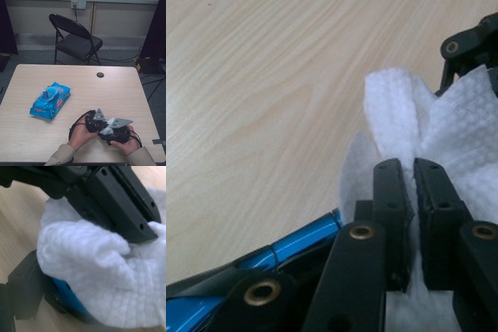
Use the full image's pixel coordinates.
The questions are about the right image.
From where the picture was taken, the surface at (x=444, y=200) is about 7.1 centimeters away.
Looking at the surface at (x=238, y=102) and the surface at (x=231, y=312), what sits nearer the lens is the surface at (x=231, y=312).
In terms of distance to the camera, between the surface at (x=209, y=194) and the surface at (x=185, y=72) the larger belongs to the surface at (x=185, y=72).
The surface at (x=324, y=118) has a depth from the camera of 17.6 centimeters.
